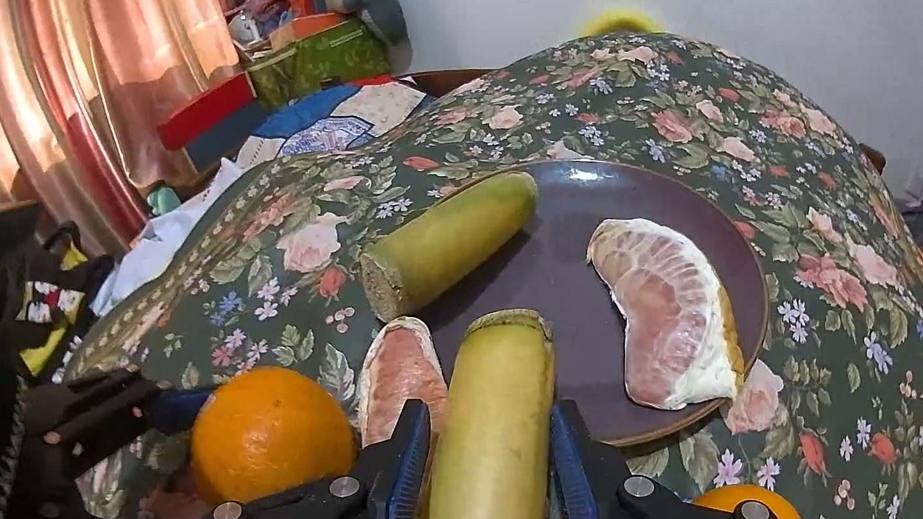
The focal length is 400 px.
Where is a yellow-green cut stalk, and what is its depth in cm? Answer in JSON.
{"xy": [407, 269], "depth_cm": 16.3}
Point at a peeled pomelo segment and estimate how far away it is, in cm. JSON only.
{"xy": [684, 358], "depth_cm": 14.4}
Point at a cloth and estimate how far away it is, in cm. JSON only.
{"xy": [823, 387], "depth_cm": 14.0}
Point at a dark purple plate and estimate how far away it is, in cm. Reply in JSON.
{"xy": [542, 271], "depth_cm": 21.0}
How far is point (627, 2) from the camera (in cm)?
93.6
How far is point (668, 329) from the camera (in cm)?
15.1
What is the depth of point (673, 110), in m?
0.34
